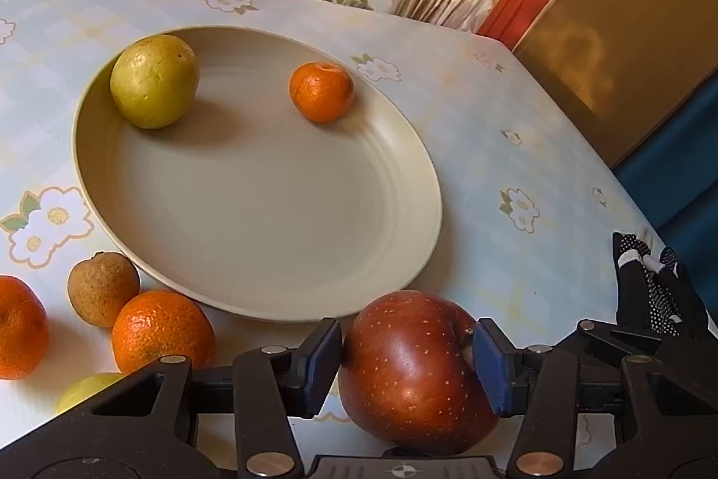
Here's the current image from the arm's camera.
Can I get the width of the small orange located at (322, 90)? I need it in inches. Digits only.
1.5

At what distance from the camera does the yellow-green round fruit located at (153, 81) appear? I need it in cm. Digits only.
18.0

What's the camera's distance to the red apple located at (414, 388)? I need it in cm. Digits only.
13.1

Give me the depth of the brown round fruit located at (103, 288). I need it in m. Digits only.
0.134

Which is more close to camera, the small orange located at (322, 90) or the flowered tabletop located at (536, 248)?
small orange

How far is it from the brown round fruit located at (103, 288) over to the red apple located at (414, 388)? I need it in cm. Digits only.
11.1

